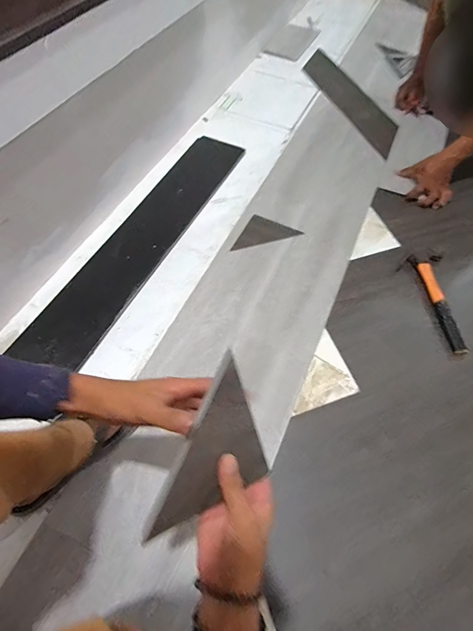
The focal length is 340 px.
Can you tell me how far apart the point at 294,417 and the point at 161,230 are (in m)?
0.566

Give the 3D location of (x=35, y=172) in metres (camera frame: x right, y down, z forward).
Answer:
(-0.392, -0.279, 0.673)

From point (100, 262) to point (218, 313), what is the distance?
0.320 metres

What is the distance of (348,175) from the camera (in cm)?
106.2

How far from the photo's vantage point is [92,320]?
0.753m

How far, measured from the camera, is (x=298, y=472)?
0.613m

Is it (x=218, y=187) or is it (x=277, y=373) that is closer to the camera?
(x=277, y=373)

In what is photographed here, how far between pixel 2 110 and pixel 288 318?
2.116 ft

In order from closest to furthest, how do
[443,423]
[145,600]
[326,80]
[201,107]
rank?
[145,600] → [443,423] → [201,107] → [326,80]

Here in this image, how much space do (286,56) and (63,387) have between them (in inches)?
67.38

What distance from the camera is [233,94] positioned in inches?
51.21

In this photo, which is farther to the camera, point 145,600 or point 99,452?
point 99,452

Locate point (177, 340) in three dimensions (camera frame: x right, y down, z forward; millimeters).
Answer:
(-126, 54, 737)

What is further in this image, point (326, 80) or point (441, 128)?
point (326, 80)

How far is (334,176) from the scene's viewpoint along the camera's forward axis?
105.8cm

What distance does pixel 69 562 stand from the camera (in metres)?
0.535

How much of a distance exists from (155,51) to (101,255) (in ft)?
1.716

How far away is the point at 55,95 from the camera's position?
639mm

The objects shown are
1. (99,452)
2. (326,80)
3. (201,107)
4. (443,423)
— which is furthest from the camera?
(326,80)

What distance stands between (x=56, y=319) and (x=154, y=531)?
554 mm

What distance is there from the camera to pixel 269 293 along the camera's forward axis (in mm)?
822

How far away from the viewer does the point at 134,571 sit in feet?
1.734

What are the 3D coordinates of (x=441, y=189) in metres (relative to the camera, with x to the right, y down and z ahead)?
(0.578, -0.355, 0.974)
